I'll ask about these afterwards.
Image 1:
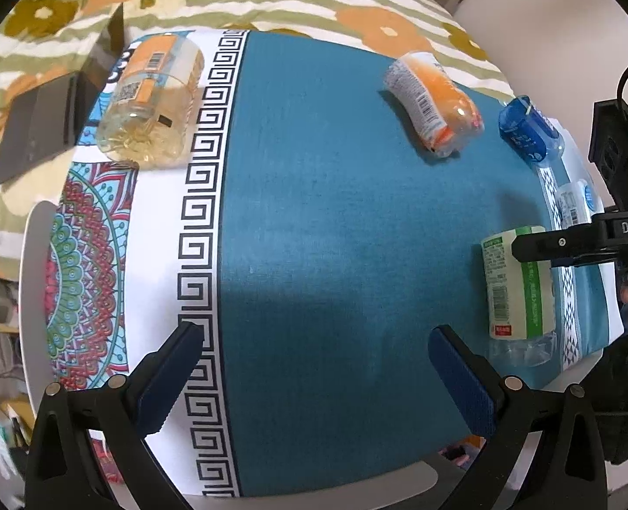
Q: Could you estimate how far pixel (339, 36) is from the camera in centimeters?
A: 47.2 cm.
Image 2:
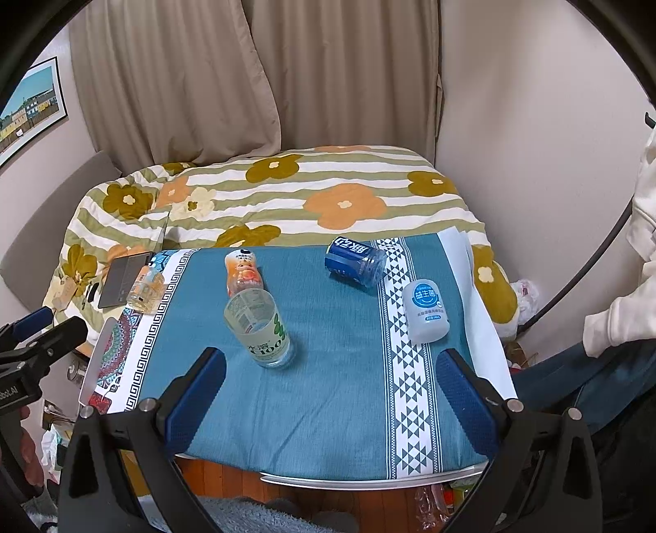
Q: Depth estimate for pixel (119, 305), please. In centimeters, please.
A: 63.6 cm.
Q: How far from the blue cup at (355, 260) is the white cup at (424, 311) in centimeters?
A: 13.1 cm.
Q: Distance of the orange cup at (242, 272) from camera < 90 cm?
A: Yep.
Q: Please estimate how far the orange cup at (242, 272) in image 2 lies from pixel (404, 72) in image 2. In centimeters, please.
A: 140.8 cm.
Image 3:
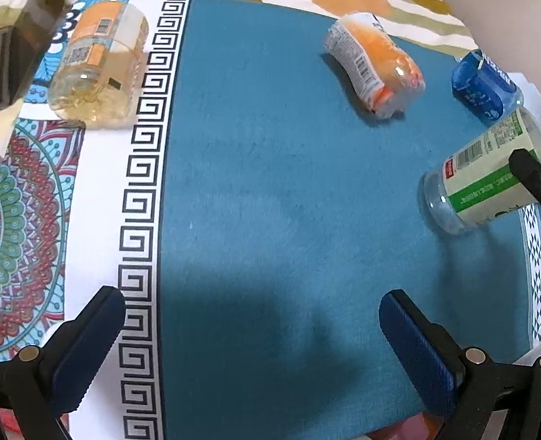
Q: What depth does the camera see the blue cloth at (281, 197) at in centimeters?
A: 20.9 cm.
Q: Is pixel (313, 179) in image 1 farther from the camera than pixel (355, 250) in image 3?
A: Nope.
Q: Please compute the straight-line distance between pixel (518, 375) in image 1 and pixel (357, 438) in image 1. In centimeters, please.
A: 18.8 cm.
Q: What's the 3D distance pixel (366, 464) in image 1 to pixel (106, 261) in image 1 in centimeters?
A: 22.7 cm.
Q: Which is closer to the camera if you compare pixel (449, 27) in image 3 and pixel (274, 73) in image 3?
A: Pixel (274, 73) in image 3.
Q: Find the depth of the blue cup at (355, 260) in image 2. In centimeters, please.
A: 38.3 cm.
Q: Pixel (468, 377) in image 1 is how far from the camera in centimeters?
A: 7.3 cm.
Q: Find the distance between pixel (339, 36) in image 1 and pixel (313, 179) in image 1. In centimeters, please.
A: 54.3 cm.
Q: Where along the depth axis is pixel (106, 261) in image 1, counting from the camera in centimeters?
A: 13.6 cm.
